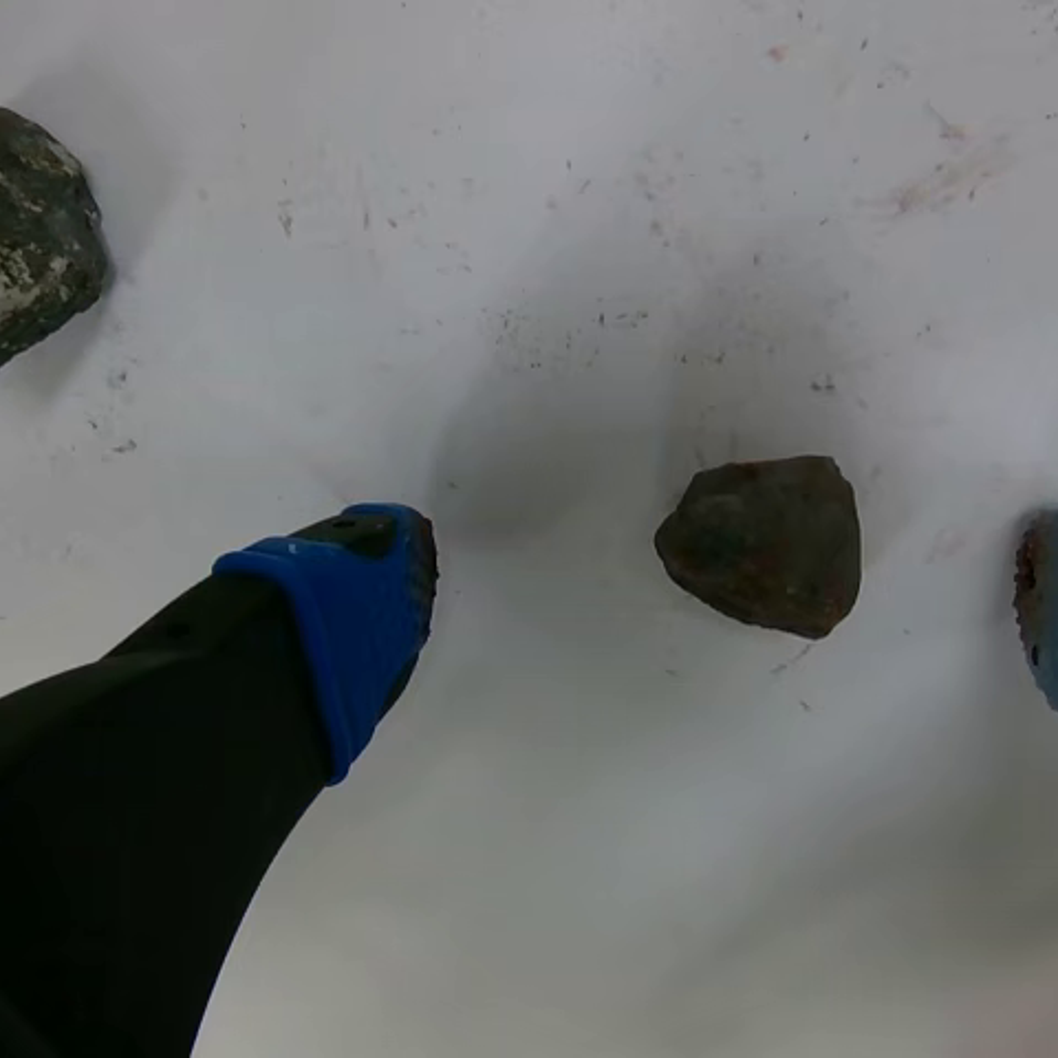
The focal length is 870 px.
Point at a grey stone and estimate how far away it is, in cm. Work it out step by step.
Pixel: (9, 245)
Endpoints: (27, 120), (27, 349)
Size in pixels = 349 − 120 = 229 px
Actual size ≈ 2.5 cm
Depth = focal length × actual size / size in pixels = 870 × 2.5 / 229 = 9.5 cm
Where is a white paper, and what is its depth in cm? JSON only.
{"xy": [869, 199], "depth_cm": 9.8}
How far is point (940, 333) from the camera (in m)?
0.105
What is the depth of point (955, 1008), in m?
0.160
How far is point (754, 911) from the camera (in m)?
0.152
